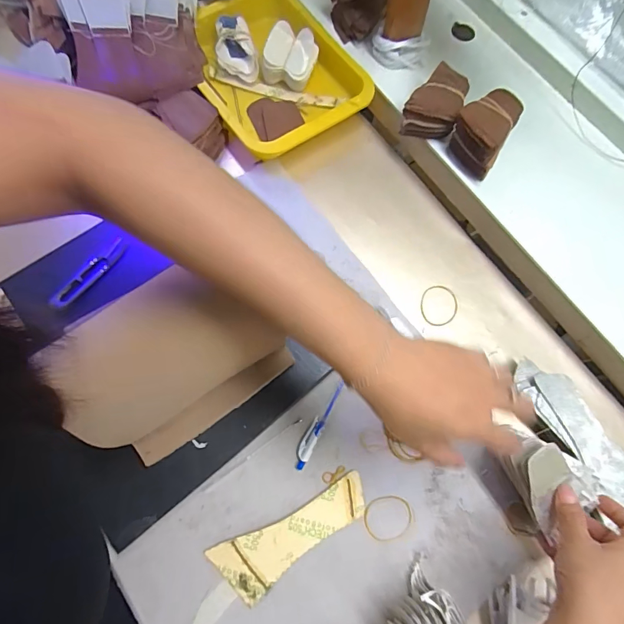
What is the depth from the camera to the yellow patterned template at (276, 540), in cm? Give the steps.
Opposite edges: (225, 580), (364, 503)
Real size across the line of sight ≈ 15.5 cm
Size in pixels = √((364 − 225)² + (580 − 503)²) = 159 px
Focal length ≈ 400 px
Depth = focal length × real size ÷ size in pixels = 400 × 15.5 ÷ 159 = 39.0 cm
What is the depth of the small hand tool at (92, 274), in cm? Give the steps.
Opposite edges: (53, 308), (123, 242)
Real size across the line of sight ≈ 10.7 cm
Size in pixels = √((123 − 53)² + (308 − 242)²) = 96 px
Depth = focal length × real size ÷ size in pixels = 400 × 10.7 ÷ 96 = 44.6 cm
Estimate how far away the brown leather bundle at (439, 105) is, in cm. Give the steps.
Opposite edges: (453, 69), (406, 135)
Real size across the line of sight ≈ 10.2 cm
Size in pixels = √((453 − 406)² + (135 − 69)²) = 81 px
Depth = focal length × real size ÷ size in pixels = 400 × 10.2 ÷ 81 = 50.4 cm
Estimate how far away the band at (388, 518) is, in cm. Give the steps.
Opposite edges: (363, 518), (413, 518)
Real size across the line of sight ≈ 5.1 cm
Size in pixels = 413 − 363 = 50 px
Depth = focal length × real size ÷ size in pixels = 400 × 5.1 ÷ 50 = 40.8 cm
